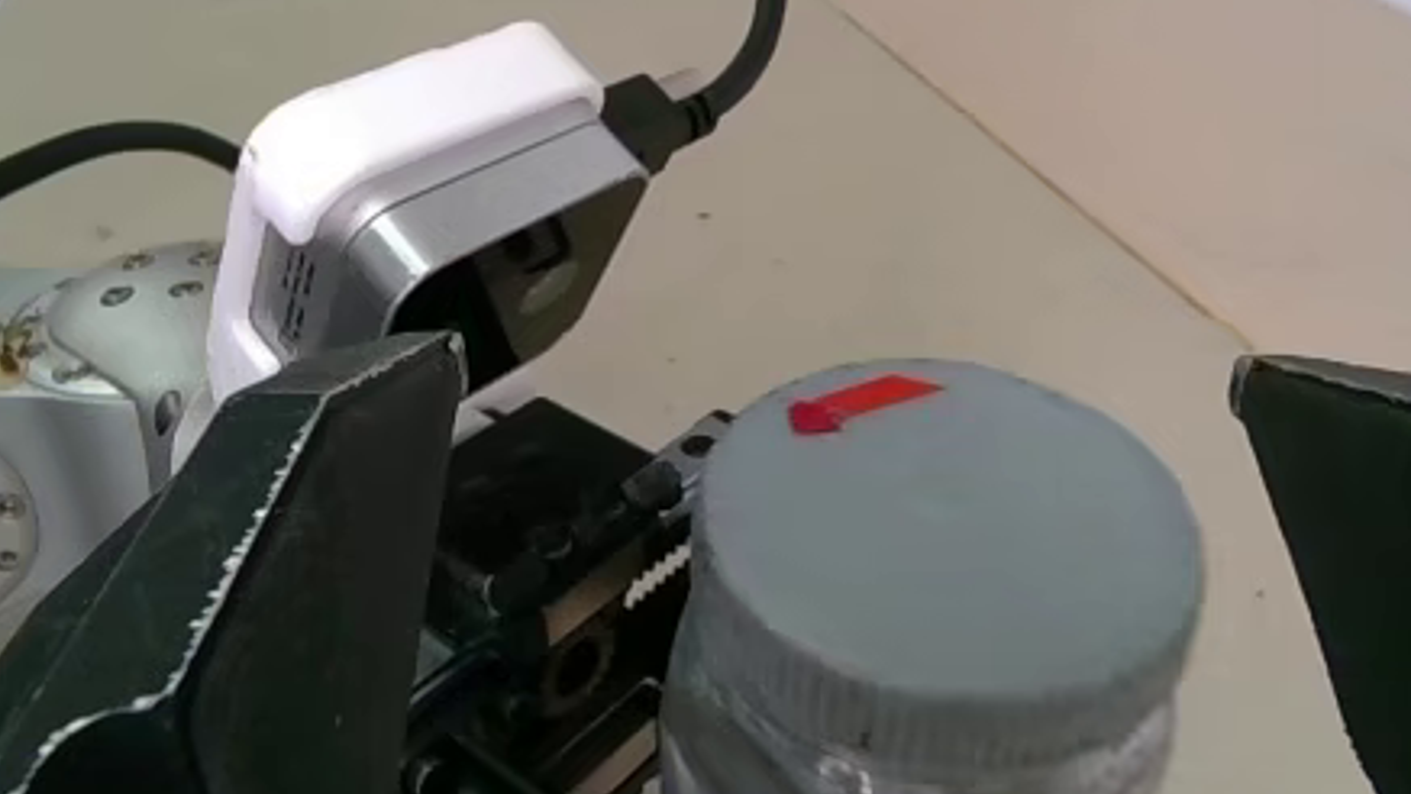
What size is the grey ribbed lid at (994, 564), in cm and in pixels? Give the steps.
Real size: about 4.8 cm
Edge pixels: (695, 564), (1199, 564)
Apparent size = 1199 - 695 = 504 px
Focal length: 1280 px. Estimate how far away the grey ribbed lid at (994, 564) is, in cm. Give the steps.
Distance = focal length * real size / apparent size = 1280 * 4.8 / 504 = 12.2 cm
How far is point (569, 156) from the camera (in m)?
0.159
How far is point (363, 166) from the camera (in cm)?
14.0
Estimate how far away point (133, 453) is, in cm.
20.6
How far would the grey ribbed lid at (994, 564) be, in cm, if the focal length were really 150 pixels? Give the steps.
Distance = focal length * real size / apparent size = 150 * 4.8 / 504 = 1.4 cm
